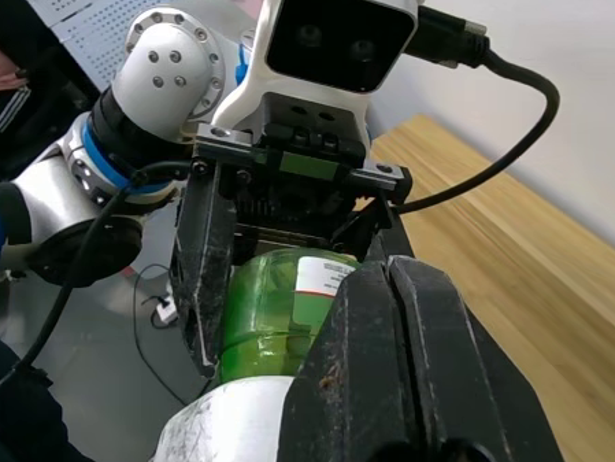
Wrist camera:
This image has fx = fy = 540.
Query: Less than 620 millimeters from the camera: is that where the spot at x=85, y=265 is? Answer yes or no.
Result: yes
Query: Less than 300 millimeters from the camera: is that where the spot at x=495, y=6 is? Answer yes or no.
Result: no
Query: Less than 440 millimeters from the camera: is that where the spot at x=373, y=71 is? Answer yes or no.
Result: yes
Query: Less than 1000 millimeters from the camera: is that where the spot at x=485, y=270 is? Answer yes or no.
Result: yes
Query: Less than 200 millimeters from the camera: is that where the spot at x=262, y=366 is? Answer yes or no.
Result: yes
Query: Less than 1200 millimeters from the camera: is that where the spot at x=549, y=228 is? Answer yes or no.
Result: yes
